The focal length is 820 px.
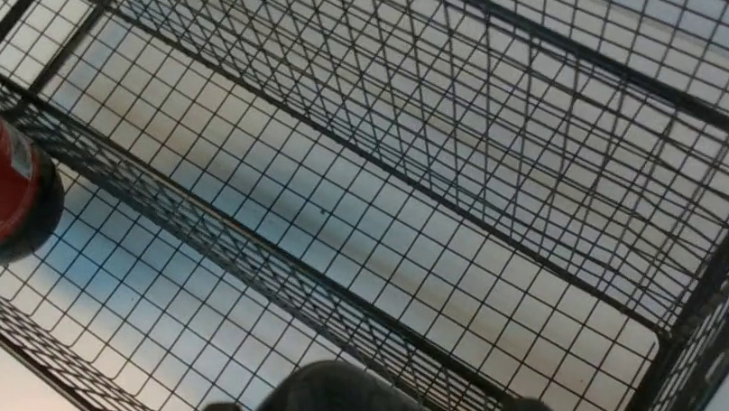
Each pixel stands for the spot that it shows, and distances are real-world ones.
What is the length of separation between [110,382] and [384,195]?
0.167m

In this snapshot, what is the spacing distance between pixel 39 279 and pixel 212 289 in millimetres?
100

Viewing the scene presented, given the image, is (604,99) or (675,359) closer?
(675,359)

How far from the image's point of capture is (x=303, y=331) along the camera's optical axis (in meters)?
0.400

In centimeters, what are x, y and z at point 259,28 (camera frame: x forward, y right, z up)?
(47.4, -6.0, 10.1)

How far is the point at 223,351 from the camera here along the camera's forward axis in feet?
1.324

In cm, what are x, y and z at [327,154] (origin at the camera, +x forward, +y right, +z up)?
(43.4, -2.0, 2.7)

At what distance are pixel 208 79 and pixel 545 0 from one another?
18.6 centimetres

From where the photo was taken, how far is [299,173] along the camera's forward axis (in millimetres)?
431

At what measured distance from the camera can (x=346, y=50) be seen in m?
0.454

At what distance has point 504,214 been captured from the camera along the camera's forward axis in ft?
1.297

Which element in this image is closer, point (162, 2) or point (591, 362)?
point (591, 362)

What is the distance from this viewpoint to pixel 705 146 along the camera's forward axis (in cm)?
40.0

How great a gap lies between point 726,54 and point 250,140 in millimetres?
244

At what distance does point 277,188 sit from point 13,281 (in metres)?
0.155

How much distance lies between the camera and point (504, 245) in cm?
39.8

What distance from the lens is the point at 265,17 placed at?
1.560 ft

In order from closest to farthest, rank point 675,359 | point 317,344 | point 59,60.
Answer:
point 675,359, point 317,344, point 59,60

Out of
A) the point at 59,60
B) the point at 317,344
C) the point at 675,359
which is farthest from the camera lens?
the point at 59,60

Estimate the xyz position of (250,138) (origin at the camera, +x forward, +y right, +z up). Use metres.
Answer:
(0.445, -0.062, 0.036)

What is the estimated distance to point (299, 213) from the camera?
42.1 centimetres

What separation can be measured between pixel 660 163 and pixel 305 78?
0.625ft
